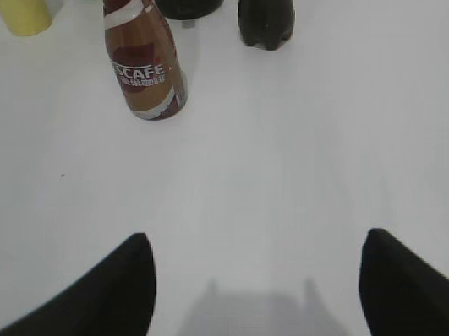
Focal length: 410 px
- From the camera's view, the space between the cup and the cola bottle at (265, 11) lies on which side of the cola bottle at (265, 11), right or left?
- Left
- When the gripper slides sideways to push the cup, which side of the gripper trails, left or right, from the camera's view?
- Right
